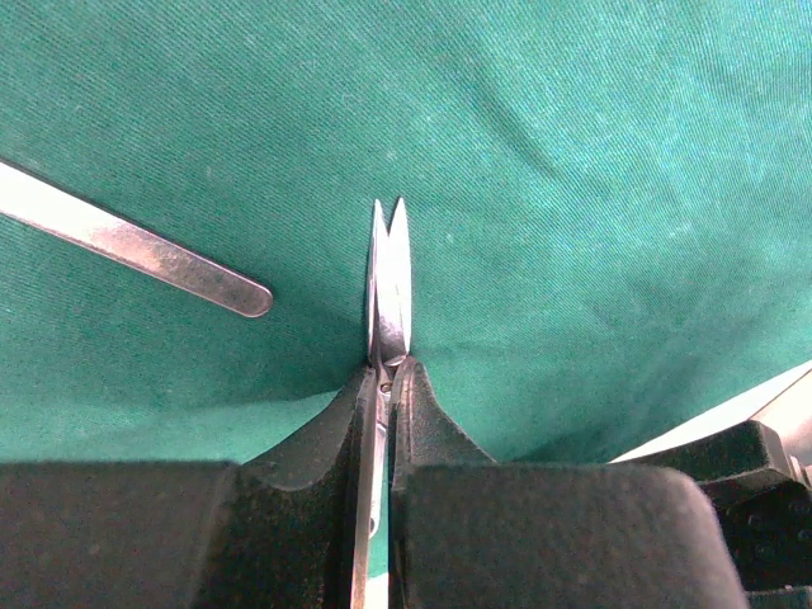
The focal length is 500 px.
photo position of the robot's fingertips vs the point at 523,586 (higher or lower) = Higher
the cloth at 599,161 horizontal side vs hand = Right
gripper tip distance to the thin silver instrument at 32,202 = 94 mm
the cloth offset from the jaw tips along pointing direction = 26 mm
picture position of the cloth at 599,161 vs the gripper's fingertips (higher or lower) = Higher
